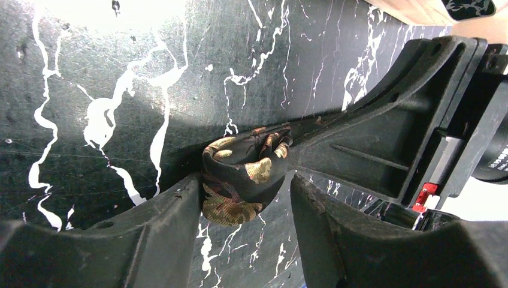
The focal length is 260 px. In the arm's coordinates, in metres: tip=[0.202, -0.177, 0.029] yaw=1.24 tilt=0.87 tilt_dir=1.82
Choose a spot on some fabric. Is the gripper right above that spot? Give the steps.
Fabric: at (245, 161)
Going straight down, the gripper lands at: (245, 177)
Offset right in the picture ≈ -0.005 m
Offset up in the picture ≈ 0.015 m
Picture right, in the arm's axes = (cos(yaw), sin(yaw)) = (cos(1.24), sin(1.24)) = (0.325, 0.946)
Picture up, in the arm's axes = (-sin(yaw), cos(yaw)) = (-0.946, 0.325)
Move = offset right · picture right + offset up · picture up = -0.005 · (0.325, 0.946) + 0.015 · (-0.946, 0.325) = (-0.016, 0.000) m
Target = tip + move = (0.202, -0.177) + (-0.016, 0.000) = (0.186, -0.177) m
Distance to move = √((-0.016)² + 0.000²) = 0.016 m
Lined up (within 0.02 m)? 0.016 < 0.02, so yes
